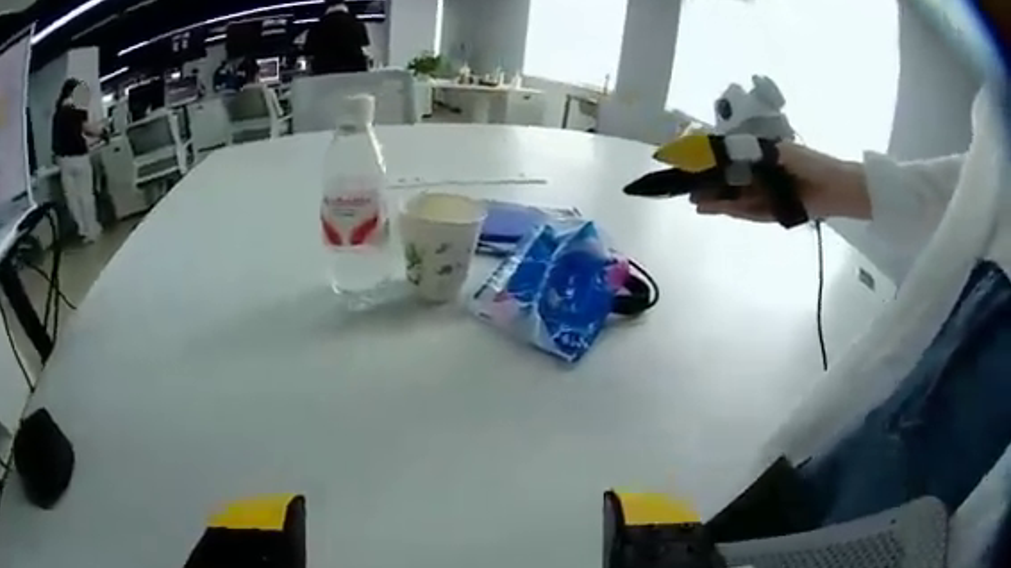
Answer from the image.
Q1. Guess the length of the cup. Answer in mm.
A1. 98 mm

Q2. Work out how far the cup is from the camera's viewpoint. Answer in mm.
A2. 278 mm

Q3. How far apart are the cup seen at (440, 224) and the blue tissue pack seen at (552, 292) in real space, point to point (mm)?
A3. 112 mm

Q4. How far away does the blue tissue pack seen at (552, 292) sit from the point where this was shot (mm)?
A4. 313 mm

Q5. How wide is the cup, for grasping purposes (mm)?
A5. 58 mm

